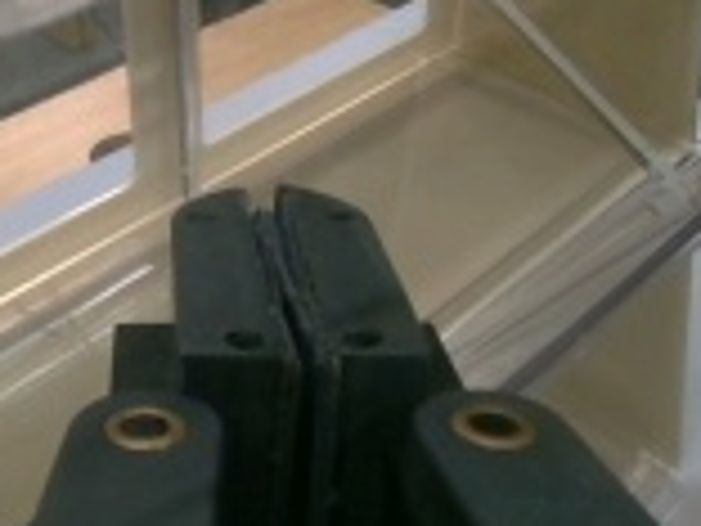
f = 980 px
Give me the range from the camera to point (599, 420).
About 0.387 meters from the camera.
Which has the larger distance to the camera, point (689, 213) or point (321, 429)?
The farther one is point (689, 213).
Estimate depth: point (662, 258).
Its depth is about 0.158 meters.
